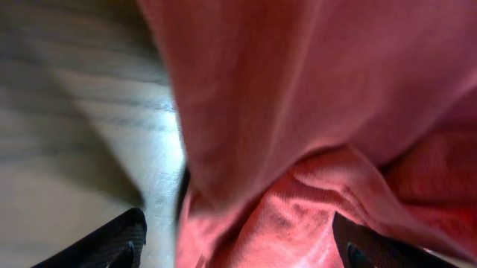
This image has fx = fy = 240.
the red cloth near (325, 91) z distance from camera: 2.7 inches
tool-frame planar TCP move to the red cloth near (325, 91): right by 1.0 inches, up by 2.1 inches
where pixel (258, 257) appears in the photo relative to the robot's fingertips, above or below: below
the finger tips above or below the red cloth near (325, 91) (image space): below
